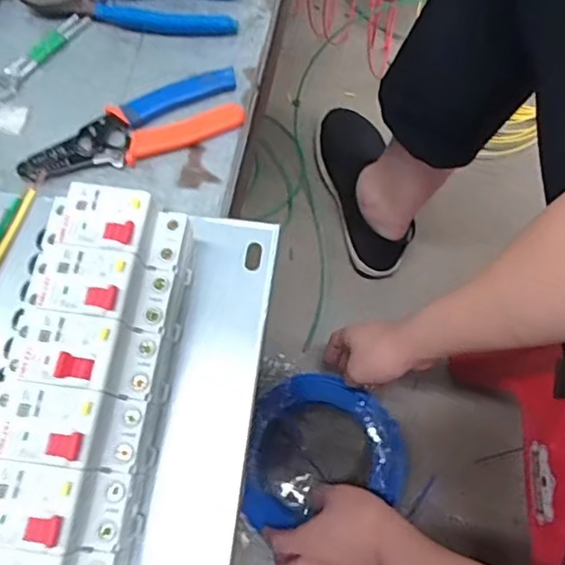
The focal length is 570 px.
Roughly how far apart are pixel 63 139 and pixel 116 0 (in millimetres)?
124

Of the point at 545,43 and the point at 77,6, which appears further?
the point at 545,43

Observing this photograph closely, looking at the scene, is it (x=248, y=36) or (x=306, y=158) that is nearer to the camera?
(x=248, y=36)

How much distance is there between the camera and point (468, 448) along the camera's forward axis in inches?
30.78

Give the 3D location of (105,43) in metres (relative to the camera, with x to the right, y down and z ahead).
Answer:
(-0.138, -0.187, 0.447)

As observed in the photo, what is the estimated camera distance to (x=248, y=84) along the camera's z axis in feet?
1.42

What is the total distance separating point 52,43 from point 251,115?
166 mm

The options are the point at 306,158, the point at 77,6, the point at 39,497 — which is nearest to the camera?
the point at 39,497

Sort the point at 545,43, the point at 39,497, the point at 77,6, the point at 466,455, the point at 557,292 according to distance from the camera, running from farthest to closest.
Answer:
1. the point at 466,455
2. the point at 545,43
3. the point at 77,6
4. the point at 557,292
5. the point at 39,497

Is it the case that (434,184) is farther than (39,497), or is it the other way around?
(434,184)

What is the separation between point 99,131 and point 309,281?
0.48 meters

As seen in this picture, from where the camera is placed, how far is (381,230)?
78.1cm

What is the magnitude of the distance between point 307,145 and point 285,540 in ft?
1.94

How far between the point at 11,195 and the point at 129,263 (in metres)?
0.14

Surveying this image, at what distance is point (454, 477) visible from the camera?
769mm

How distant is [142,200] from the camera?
1.027 feet

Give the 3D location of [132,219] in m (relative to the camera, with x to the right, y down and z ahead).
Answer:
(-0.080, -0.034, 0.308)

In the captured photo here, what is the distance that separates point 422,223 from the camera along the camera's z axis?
0.90 meters

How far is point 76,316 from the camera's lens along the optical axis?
0.29 meters

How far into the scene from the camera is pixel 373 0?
1.03m

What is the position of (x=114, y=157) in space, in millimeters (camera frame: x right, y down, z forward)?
(-119, -89, 409)

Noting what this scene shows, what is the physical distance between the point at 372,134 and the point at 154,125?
21.82 inches

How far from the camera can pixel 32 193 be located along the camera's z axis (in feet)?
1.29
